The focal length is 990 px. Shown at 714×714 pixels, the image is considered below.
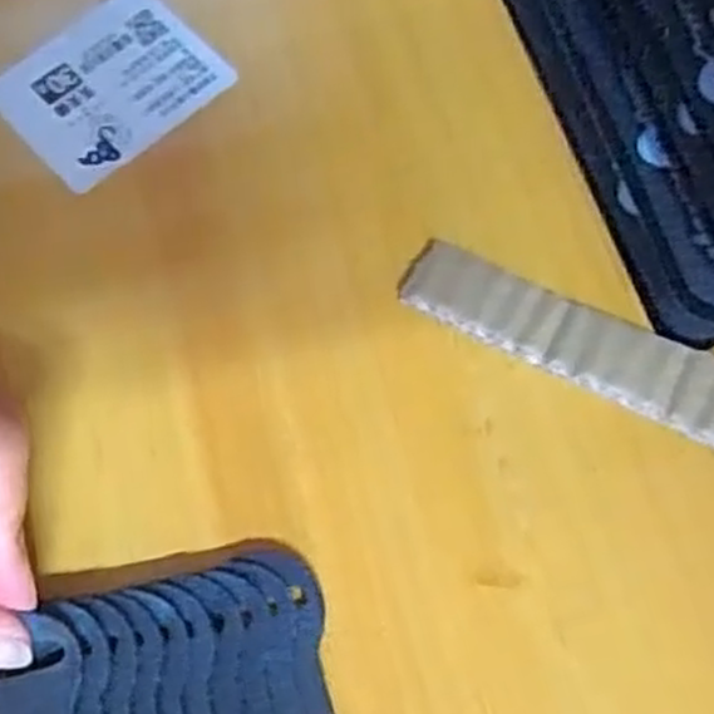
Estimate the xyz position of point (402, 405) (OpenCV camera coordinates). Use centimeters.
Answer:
(1.1, 1.2, 24.9)

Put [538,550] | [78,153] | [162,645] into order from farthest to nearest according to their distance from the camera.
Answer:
[78,153], [538,550], [162,645]

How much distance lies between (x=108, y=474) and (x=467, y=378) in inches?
3.64

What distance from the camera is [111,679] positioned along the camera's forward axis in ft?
0.691

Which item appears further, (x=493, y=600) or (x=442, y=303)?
(x=442, y=303)

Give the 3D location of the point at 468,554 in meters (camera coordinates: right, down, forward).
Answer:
(0.026, 0.046, 0.235)

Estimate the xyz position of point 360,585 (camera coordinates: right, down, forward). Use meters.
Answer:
(0.001, 0.053, 0.231)

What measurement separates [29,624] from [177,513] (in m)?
0.043

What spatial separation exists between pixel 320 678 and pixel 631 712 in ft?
0.223

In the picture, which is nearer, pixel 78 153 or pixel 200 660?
pixel 200 660

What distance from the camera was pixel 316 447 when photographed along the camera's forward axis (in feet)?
0.798

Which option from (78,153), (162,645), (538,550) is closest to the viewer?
(162,645)

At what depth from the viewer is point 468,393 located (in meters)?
0.250

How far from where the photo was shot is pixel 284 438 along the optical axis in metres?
0.243

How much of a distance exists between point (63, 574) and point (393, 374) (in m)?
0.094

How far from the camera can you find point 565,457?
244mm

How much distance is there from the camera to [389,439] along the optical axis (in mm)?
245

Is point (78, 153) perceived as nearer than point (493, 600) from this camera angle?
No

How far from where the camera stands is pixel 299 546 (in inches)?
9.19

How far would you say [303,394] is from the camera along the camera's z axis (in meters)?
0.248

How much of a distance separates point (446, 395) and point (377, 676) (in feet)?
0.231

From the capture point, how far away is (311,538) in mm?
234
